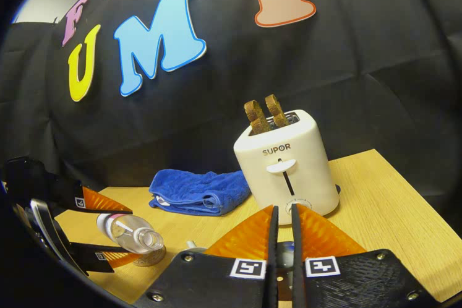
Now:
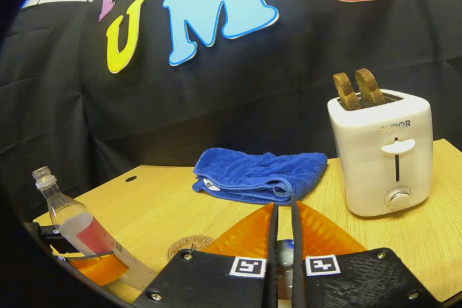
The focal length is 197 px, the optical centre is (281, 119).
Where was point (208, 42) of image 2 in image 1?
[151, 75]
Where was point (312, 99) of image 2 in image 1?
[241, 122]
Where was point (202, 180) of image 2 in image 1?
[155, 197]
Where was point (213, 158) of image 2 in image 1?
[165, 178]
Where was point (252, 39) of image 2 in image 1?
[186, 70]
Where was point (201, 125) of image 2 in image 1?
[152, 148]
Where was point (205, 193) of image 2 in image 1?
[159, 208]
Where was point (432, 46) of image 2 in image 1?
[355, 61]
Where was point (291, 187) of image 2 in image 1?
[219, 200]
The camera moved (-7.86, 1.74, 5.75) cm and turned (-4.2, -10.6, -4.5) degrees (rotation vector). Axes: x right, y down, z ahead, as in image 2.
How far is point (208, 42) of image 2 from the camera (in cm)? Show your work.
In image 1: (151, 75)
Lens distortion: too large to triangulate
Estimated depth ≈ 44.5 cm
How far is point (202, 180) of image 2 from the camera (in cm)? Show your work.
In image 1: (155, 197)
Lens distortion: too large to triangulate
Estimated depth ≈ 42.4 cm
